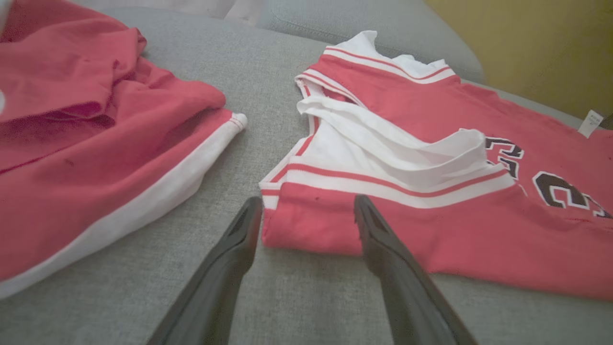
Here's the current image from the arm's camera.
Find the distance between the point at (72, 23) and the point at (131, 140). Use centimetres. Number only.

14.0

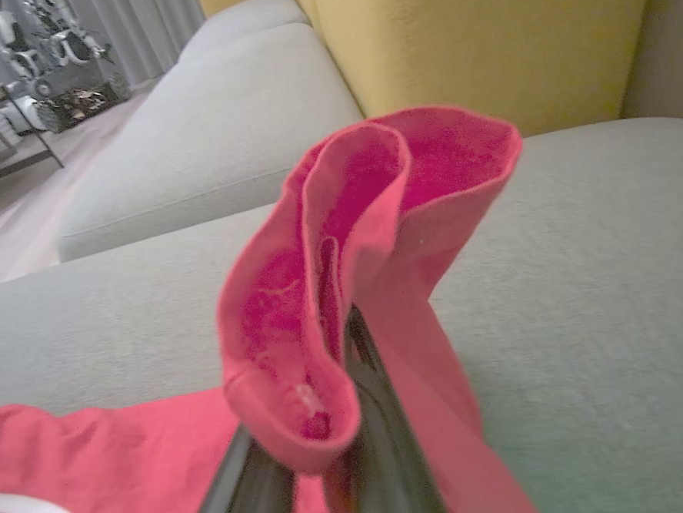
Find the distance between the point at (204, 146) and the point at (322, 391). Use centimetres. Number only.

62.9

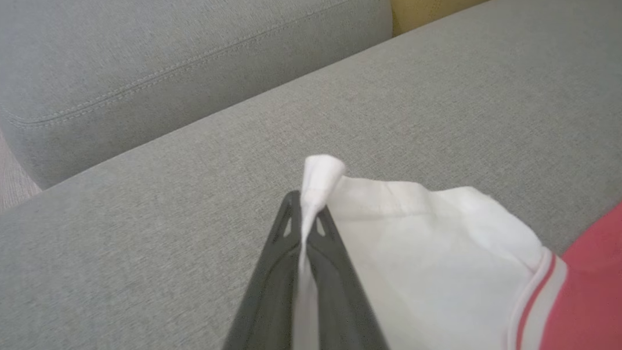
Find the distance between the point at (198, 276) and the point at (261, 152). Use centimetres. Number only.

9.3

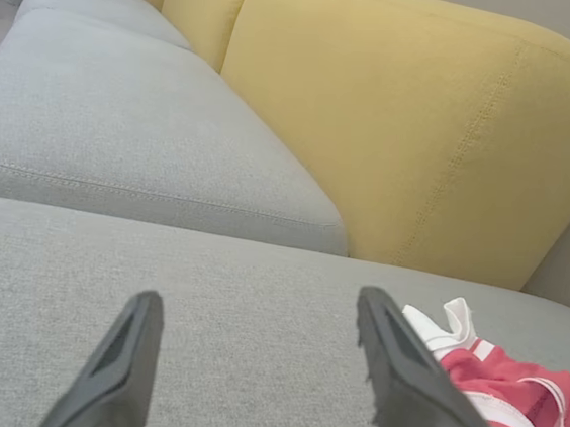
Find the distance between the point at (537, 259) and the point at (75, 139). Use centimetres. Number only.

73.0

